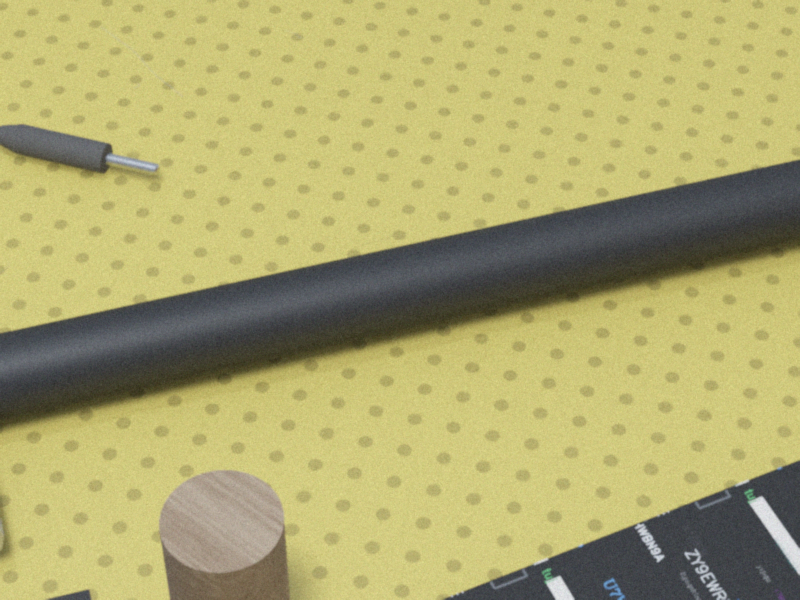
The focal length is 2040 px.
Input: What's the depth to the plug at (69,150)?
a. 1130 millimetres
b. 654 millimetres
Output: b
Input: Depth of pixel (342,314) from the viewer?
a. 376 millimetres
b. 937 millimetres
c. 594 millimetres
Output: c
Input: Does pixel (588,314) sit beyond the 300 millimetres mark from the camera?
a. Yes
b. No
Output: a
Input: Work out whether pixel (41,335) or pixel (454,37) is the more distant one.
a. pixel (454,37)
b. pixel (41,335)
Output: a
